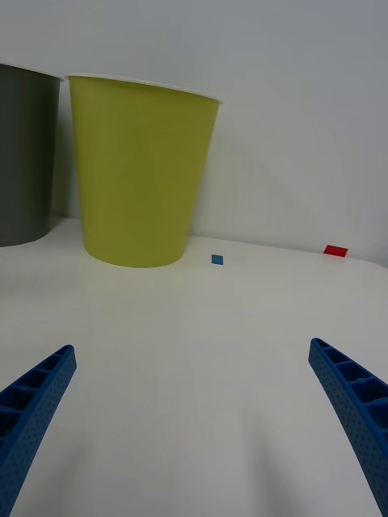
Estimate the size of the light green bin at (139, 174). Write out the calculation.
Real size ≈ 22.8 cm
Edges: (111, 263), (145, 84)
Size in pixels = √((145 − 111)² + (263 − 84)²) = 182 px
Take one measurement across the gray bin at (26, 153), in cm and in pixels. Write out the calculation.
Real size ≈ 22.4 cm
Edges: (30, 71), (30, 241)
Size in pixels = 241 − 71 = 170 px
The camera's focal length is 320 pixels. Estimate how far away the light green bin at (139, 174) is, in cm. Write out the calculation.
Distance = focal length × real size / size in pixels = 320 × 22.8 / 182 = 40.1 cm
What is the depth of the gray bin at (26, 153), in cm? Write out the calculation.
Distance = focal length × real size / size in pixels = 320 × 22.4 / 170 = 42.2 cm
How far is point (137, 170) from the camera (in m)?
0.38
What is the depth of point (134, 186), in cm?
39.0
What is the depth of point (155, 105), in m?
0.34
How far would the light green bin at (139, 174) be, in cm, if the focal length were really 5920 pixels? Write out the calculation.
Distance = focal length × real size / size in pixels = 5920 × 22.8 / 182 = 741.6 cm
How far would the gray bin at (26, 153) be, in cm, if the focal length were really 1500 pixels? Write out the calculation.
Distance = focal length × real size / size in pixels = 1500 × 22.4 / 170 = 197.6 cm
